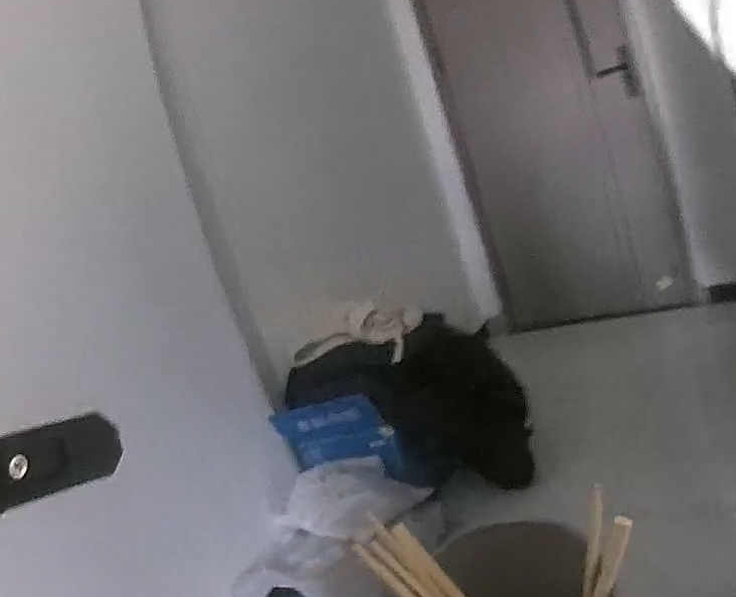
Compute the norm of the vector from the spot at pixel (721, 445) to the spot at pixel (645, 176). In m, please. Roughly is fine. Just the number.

1.32

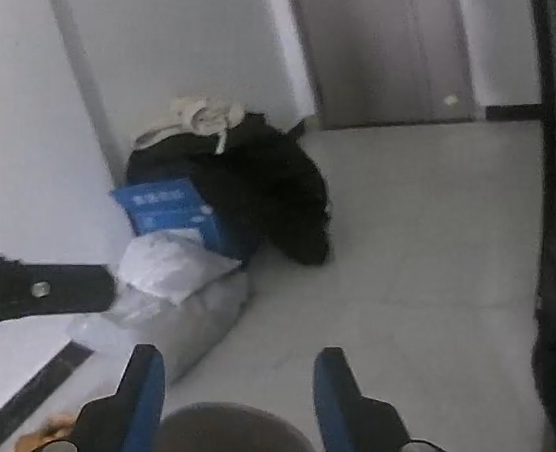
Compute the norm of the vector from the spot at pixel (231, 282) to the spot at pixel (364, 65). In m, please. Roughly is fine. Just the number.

1.57

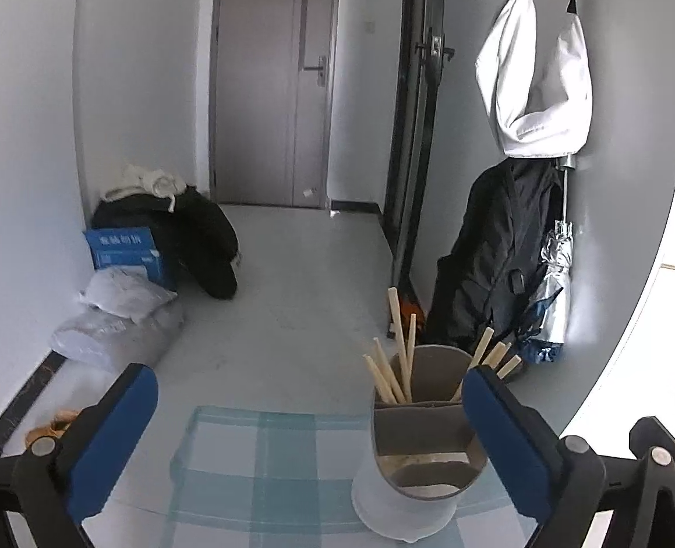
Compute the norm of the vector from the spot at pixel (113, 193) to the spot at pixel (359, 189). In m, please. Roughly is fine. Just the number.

1.74

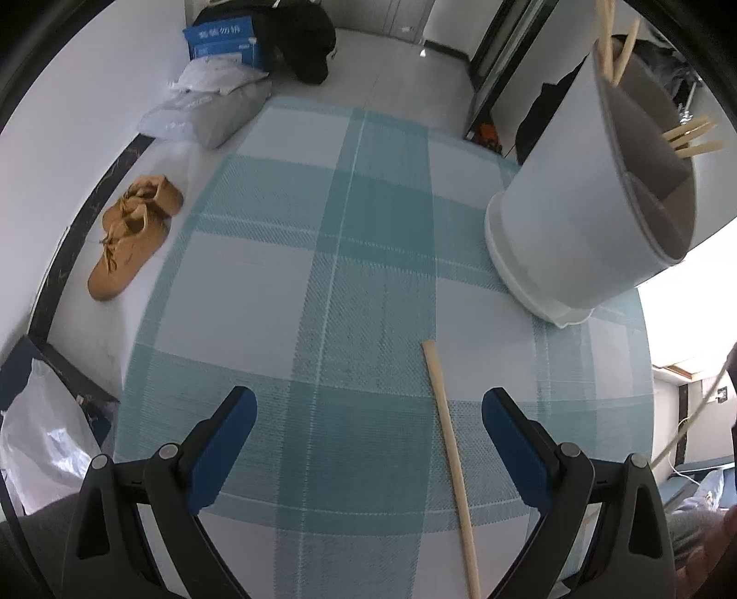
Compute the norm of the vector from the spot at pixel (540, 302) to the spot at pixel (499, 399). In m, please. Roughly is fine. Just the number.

0.09

